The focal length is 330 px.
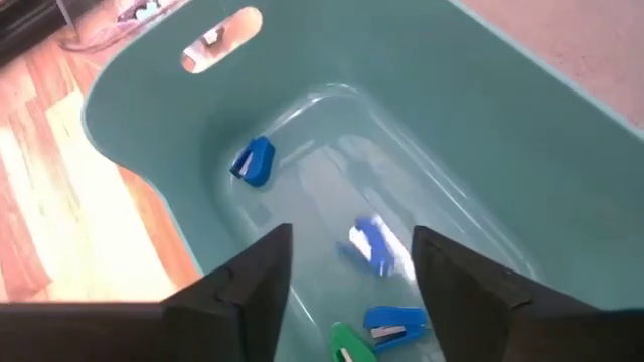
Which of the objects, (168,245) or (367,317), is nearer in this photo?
(367,317)

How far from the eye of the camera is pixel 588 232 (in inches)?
6.36

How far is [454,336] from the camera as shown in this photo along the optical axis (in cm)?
7.8

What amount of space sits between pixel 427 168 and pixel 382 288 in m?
0.093

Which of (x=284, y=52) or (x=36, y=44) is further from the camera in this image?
(x=36, y=44)

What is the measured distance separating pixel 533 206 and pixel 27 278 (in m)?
0.399

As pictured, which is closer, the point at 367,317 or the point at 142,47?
the point at 142,47

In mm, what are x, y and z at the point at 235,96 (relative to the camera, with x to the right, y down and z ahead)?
(-67, -66, 246)

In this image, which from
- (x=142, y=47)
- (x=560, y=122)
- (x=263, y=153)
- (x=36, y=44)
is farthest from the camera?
(x=36, y=44)

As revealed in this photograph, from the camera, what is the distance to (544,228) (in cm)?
18.9

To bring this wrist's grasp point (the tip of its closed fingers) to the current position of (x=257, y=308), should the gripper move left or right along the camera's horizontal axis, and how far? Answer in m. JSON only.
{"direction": "left", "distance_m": 0.025}

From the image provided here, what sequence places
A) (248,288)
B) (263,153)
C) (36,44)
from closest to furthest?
(248,288) → (263,153) → (36,44)

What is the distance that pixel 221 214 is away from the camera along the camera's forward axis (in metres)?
0.252

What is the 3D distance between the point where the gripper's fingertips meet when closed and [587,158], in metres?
0.111

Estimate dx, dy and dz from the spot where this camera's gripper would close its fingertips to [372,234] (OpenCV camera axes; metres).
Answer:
(0.024, 0.019, 0.128)

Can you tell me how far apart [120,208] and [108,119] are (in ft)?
0.447

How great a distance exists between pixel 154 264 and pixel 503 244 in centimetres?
26.4

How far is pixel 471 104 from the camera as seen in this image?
18.2 centimetres

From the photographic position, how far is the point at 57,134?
33.5cm

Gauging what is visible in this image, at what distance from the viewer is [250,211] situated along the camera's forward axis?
0.261m

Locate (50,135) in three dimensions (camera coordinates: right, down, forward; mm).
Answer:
(-285, -50, 337)

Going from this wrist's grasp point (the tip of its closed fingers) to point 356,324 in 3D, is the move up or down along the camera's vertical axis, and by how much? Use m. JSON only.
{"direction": "down", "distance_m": 0.077}

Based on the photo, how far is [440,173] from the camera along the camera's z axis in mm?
240

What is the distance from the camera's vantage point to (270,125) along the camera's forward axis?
0.923 feet

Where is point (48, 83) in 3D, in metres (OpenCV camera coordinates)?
(-0.310, -0.112, 0.364)

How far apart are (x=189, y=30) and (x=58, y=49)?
0.994 feet

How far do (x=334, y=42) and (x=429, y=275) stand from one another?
20.0cm
